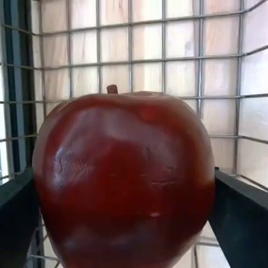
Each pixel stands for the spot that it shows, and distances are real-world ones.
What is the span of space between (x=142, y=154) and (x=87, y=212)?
25 millimetres

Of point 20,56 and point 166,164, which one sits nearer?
point 166,164

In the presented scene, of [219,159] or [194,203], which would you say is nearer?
[194,203]

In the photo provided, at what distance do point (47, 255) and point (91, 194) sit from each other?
19.0 cm

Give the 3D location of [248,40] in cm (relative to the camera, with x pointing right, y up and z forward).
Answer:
(7.8, 6.4, 17.7)

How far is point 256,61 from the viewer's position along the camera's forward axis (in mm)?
178

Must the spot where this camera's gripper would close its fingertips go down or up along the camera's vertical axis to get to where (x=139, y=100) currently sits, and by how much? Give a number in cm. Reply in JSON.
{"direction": "up", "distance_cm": 3.2}

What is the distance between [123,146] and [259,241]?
49 mm

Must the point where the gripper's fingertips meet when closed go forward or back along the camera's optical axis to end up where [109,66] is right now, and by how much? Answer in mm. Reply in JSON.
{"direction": "forward", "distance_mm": 83}

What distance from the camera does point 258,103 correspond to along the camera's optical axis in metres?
0.181

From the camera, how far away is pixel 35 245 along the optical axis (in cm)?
21.1

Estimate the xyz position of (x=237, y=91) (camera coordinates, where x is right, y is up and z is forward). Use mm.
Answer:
(72, 30, 182)

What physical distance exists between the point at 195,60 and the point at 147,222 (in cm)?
13.9

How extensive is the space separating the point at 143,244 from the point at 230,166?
0.424ft

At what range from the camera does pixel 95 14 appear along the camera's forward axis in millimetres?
189

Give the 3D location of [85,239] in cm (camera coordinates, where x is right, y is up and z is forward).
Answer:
(-1.6, -3.4, 7.7)

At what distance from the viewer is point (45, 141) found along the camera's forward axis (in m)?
0.080

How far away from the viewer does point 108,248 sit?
0.078m

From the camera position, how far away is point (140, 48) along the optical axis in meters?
0.187

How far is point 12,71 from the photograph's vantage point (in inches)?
7.32

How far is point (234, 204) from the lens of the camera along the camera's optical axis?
0.087 m

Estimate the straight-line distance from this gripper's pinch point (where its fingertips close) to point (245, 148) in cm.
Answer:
11.4

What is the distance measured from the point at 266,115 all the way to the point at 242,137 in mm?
21

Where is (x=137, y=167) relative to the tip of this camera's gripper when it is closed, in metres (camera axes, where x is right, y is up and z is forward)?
(0.006, 0.010, -0.034)

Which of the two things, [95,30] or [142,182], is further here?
[95,30]
